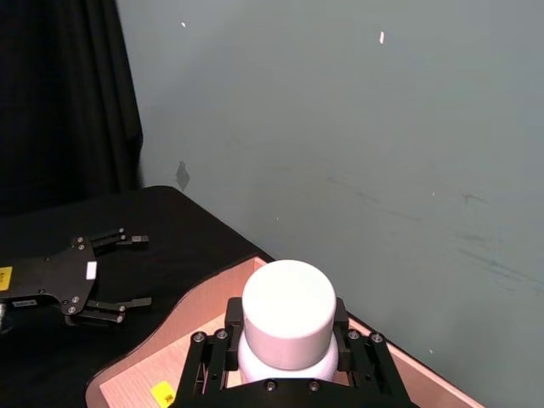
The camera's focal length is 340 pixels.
[INFO] camera range to the white cap (cm): 11.9
[INFO] the white cap grasp width (cm): 3.2
